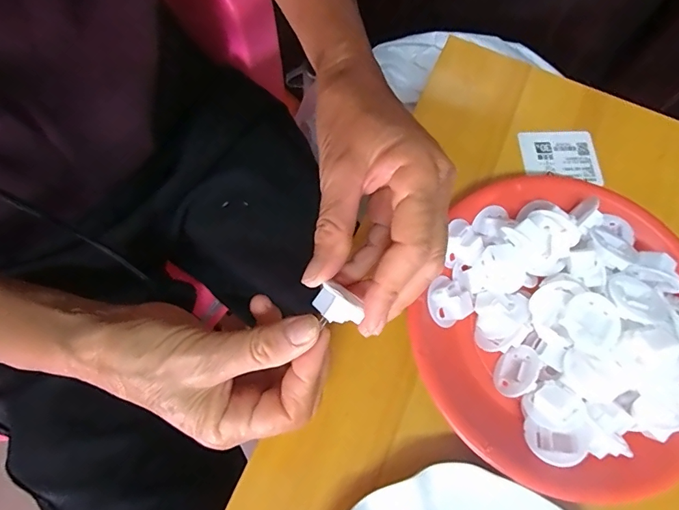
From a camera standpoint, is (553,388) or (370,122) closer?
(370,122)

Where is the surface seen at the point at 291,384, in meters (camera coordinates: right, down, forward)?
(-0.024, 0.065, 0.217)

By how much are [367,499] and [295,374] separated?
0.088m

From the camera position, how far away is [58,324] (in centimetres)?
23.8

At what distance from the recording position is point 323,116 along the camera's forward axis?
227 mm

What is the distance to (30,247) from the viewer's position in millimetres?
337

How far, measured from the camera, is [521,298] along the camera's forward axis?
0.278 metres

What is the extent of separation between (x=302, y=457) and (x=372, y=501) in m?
0.049

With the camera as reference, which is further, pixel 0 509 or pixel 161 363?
pixel 0 509

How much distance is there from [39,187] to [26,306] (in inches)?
3.53

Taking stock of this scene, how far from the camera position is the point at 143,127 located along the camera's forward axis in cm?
34.0

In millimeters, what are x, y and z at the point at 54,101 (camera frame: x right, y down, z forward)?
(-178, -96, 272)

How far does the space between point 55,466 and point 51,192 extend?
8.45 inches

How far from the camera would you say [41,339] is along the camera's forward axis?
234mm

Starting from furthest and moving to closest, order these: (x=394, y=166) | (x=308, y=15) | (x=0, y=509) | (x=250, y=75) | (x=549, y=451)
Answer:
(x=0, y=509) → (x=250, y=75) → (x=308, y=15) → (x=549, y=451) → (x=394, y=166)

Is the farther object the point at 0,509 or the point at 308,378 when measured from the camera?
the point at 0,509

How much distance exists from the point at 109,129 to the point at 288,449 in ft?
0.836

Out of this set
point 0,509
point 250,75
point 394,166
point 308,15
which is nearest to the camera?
point 394,166

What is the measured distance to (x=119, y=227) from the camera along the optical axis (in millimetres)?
372

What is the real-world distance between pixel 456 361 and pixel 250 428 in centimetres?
13.4

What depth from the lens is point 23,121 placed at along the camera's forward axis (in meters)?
0.264

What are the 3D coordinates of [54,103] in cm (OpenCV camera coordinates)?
(-17.8, -9.5, 27.4)

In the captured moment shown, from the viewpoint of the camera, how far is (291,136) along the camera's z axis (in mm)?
461
